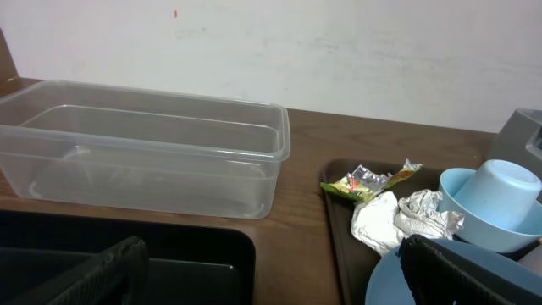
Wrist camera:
the small light-blue bowl near 503,241 left/right of gripper:
right
